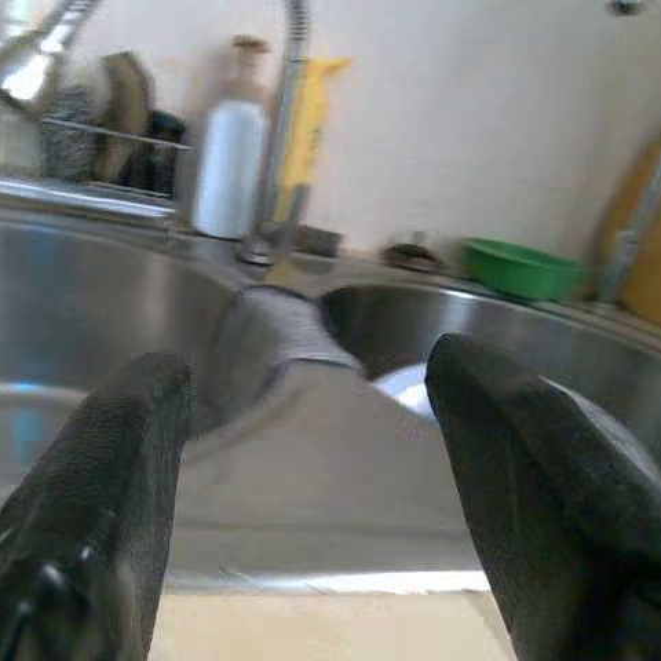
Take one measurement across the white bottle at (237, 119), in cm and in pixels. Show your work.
Real size: about 19.2 cm
Edges: (219, 237), (251, 37)
Size in the image = sqrt((251 - 219)^2 + (237 - 37)^2) = 203 px
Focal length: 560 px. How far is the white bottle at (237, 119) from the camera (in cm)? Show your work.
Depth = focal length * real size / size in the image = 560 * 19.2 / 203 = 53.0 cm
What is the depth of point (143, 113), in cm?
50.2
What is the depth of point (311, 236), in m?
0.619
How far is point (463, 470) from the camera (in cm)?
8.7
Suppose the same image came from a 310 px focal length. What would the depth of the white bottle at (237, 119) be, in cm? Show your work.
Depth = focal length * real size / size in the image = 310 * 19.2 / 203 = 29.3 cm
